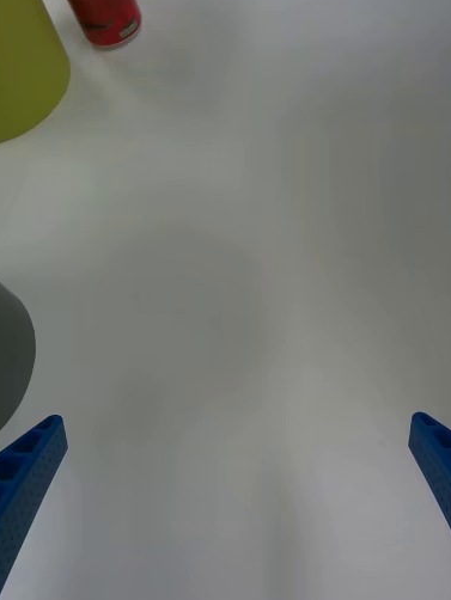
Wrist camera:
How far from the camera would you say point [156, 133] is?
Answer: I'd say 44.5 centimetres.
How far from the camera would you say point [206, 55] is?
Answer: I'd say 46.6 centimetres.
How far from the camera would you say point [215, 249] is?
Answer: I'd say 38.6 centimetres.
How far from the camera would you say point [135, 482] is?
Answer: I'd say 33.8 centimetres.
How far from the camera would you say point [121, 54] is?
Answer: I'd say 49.1 centimetres.
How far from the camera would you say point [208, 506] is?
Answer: I'd say 32.1 centimetres.
